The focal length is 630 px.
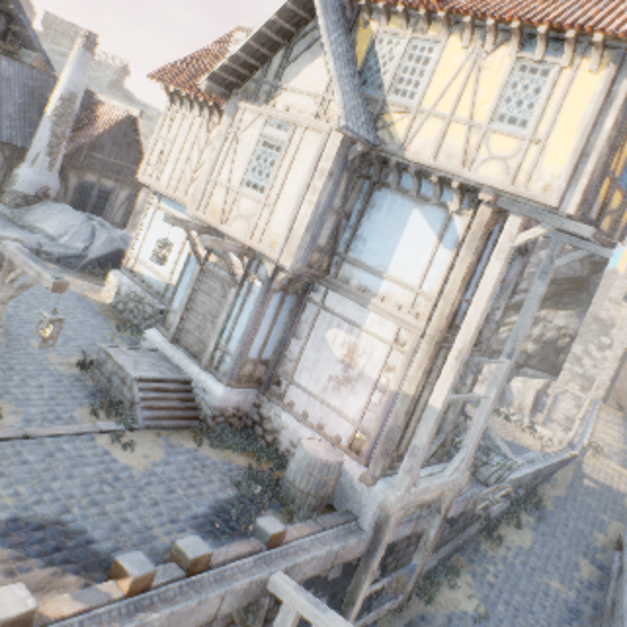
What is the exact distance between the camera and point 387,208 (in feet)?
42.8

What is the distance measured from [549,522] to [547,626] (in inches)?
190

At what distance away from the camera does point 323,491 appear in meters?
12.2

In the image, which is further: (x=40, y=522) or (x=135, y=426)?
(x=135, y=426)

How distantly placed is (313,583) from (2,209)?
62.0 ft

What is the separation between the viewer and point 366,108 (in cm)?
1259

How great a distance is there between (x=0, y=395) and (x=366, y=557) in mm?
7477

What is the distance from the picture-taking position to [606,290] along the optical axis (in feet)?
138

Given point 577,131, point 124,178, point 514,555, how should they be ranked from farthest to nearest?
point 124,178, point 514,555, point 577,131

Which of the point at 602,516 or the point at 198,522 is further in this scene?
the point at 602,516

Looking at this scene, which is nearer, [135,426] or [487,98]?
[487,98]

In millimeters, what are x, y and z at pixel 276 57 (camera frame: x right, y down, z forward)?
(-873, -6179, 14410)

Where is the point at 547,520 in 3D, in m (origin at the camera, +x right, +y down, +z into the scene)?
(7.52, 6.46, 20.53)

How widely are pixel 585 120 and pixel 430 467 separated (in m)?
8.08

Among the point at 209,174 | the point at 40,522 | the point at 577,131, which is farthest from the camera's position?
the point at 209,174

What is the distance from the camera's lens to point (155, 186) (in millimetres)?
18494

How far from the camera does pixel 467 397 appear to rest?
1301 centimetres

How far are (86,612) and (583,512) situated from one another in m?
18.4

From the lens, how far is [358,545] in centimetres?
1212

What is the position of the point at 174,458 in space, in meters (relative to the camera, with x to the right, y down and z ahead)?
(-2.60, 2.65, 12.31)

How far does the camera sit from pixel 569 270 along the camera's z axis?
44.1 metres

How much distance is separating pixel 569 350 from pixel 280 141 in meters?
37.0

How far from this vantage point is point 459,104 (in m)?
11.6
